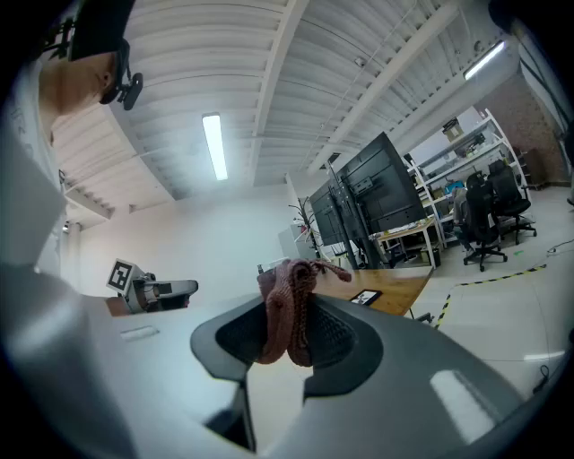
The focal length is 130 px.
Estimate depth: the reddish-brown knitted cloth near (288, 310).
Estimated at 8.6 cm.

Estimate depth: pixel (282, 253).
Estimated at 282.9 cm.

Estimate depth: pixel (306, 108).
Estimated at 160.5 cm.

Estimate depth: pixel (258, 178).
Estimated at 302.0 cm.

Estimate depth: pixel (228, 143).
Estimated at 184.4 cm.

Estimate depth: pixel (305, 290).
Estimated at 9.6 cm.

